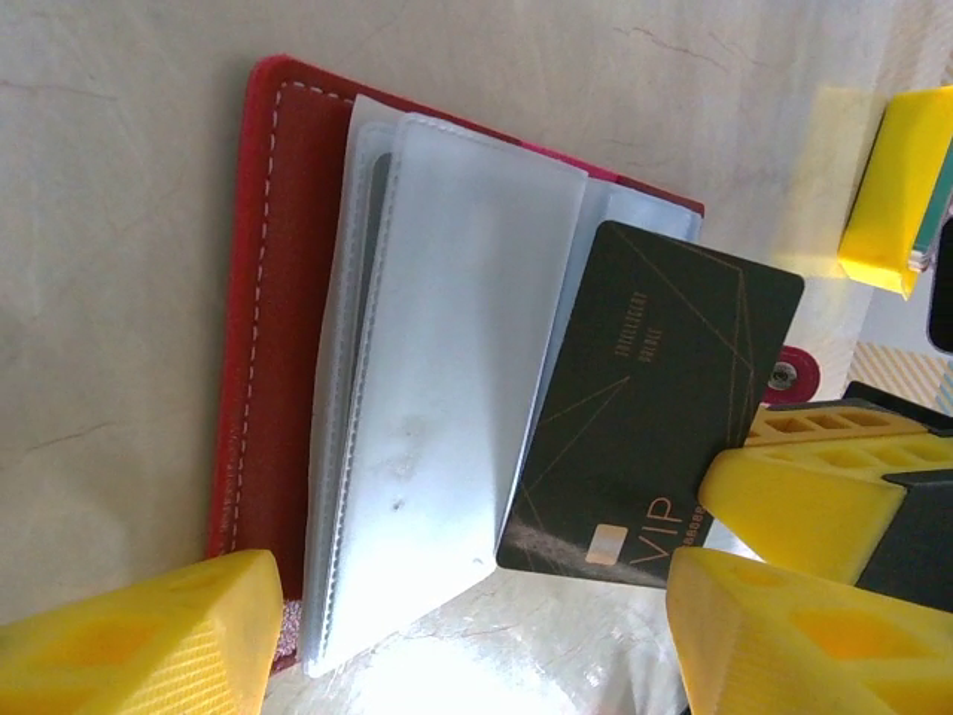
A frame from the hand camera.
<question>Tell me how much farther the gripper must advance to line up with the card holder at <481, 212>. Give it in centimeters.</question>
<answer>Roughly 3.5 cm</answer>
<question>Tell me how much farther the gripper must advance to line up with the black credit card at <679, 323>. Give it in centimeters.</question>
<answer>Roughly 5.3 cm</answer>
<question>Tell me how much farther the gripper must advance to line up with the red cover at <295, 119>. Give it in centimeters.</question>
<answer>Roughly 1.9 cm</answer>
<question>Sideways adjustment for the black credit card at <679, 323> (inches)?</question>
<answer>1.8 in right</answer>
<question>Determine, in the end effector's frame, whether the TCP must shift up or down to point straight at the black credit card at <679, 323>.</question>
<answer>Up</answer>
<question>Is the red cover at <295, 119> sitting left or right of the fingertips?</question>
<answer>Left</answer>
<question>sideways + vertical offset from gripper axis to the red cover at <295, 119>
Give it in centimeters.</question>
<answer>2.5 cm left and 6.7 cm up</answer>
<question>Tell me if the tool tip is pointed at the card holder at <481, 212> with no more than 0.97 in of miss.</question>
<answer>No</answer>
